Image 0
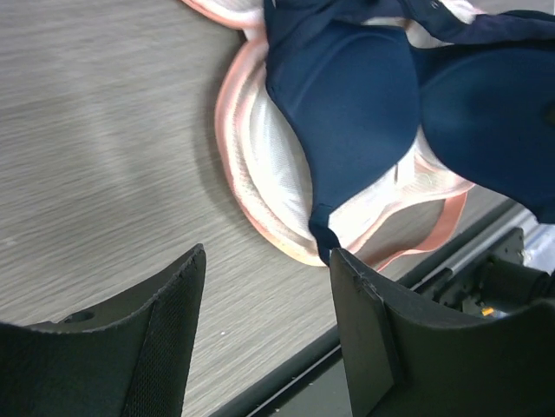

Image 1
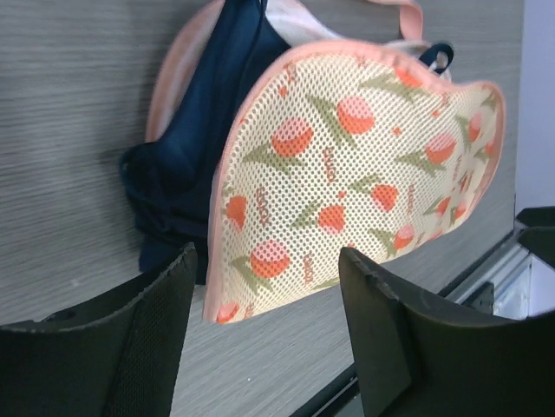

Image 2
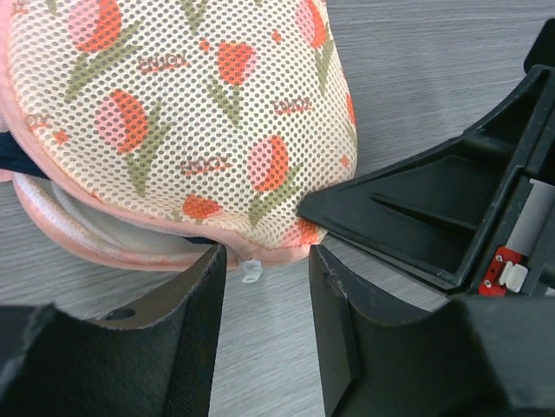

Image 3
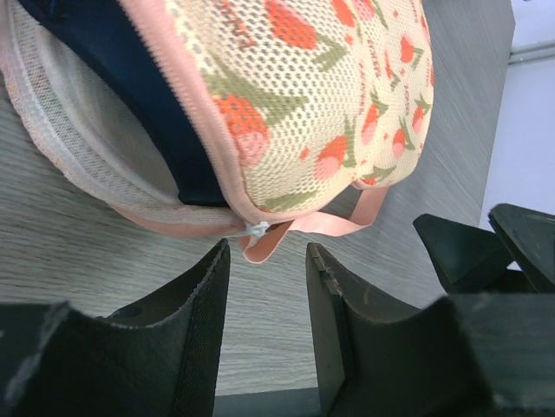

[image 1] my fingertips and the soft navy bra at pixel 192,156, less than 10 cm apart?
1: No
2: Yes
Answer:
2
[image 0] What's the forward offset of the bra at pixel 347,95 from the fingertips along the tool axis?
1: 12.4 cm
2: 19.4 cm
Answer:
1
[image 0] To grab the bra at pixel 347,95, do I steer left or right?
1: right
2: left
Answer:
1
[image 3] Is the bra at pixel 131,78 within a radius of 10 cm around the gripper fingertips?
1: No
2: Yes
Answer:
2
